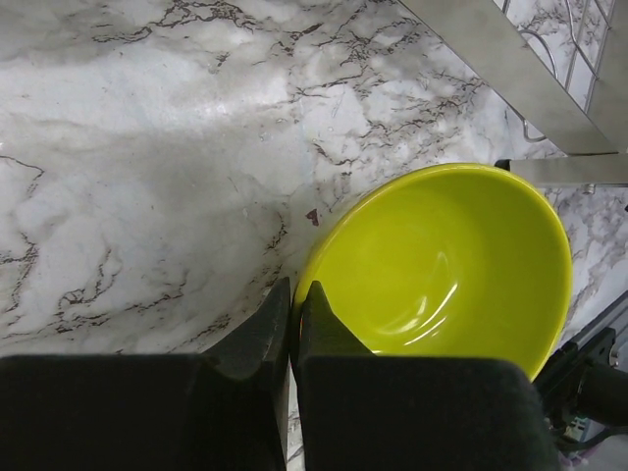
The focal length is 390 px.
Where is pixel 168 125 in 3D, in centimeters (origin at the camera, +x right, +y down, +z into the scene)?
(-6.1, -4.7, 15.6)

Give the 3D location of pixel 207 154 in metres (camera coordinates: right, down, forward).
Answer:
(-0.048, -0.037, 0.167)

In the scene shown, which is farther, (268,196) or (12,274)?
(268,196)

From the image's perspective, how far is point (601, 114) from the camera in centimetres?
26.1

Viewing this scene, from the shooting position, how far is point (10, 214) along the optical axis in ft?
0.43

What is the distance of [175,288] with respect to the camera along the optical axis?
166 millimetres

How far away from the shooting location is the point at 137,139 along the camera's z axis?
0.493 feet

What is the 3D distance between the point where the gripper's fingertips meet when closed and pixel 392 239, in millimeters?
47

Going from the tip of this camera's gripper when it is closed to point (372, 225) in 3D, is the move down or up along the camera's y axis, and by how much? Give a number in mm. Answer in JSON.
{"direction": "up", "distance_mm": 25}

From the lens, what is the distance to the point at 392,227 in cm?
16.5

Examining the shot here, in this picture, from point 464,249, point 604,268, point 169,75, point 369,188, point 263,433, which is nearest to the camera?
point 263,433

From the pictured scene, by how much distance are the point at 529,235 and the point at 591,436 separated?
0.46 meters

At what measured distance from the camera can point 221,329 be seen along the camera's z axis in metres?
0.18

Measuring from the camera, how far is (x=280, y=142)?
0.19 metres

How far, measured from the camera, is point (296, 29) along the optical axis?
18.4 cm

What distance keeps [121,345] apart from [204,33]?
134mm

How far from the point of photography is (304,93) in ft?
0.63

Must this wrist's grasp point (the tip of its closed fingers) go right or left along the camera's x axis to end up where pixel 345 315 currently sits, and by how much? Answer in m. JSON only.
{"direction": "right", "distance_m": 0.019}

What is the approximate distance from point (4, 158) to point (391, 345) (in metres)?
0.17

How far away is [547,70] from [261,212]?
147 mm

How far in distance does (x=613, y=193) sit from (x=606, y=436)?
0.28m

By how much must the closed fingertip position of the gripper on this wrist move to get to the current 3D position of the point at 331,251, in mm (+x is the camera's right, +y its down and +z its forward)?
(12, -14, 7)

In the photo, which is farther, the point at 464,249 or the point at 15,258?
the point at 464,249

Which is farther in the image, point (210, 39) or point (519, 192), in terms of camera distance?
point (210, 39)

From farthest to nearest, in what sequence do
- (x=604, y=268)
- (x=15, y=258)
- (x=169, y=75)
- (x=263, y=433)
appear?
(x=604, y=268), (x=169, y=75), (x=15, y=258), (x=263, y=433)

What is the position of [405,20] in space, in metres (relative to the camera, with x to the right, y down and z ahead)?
(0.052, -0.129, 0.223)

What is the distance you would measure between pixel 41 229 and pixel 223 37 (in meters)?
0.10
